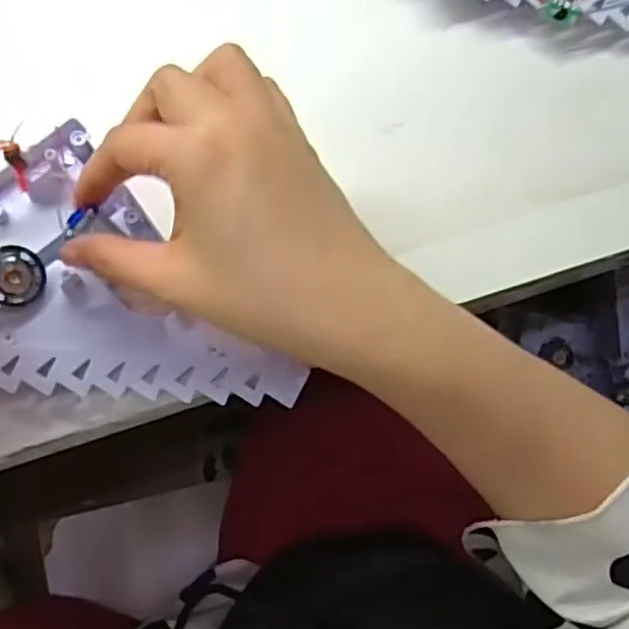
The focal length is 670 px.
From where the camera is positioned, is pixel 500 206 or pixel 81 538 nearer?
pixel 500 206

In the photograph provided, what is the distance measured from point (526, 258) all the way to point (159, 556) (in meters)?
0.406

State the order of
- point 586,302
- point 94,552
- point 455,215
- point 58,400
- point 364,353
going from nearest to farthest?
point 364,353 < point 58,400 < point 455,215 < point 94,552 < point 586,302

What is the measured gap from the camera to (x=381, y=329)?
0.762ft

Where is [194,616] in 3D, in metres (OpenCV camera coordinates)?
(-0.076, 0.192, 0.408)

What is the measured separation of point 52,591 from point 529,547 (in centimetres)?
41.1

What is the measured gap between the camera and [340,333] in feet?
0.750

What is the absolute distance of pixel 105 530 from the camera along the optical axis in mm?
556

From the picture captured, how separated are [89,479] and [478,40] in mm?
801

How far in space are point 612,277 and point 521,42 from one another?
1.156 ft

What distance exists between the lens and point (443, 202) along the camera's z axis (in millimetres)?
340

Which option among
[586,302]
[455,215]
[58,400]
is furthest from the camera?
[586,302]

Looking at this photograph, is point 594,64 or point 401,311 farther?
point 594,64

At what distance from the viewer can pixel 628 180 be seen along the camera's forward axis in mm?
352

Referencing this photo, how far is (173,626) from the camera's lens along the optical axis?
0.406m

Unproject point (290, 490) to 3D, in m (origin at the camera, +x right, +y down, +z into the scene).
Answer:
(-0.020, 0.137, 0.509)

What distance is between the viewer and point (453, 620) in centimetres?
35.2

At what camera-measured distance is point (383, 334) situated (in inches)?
9.17

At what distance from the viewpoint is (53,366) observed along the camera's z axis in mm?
278

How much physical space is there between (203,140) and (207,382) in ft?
0.354

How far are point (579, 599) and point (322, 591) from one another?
0.138 meters

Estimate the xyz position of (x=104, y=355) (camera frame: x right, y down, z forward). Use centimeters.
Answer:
(-9.2, 1.8, 28.3)

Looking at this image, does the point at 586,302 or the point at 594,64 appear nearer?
the point at 594,64
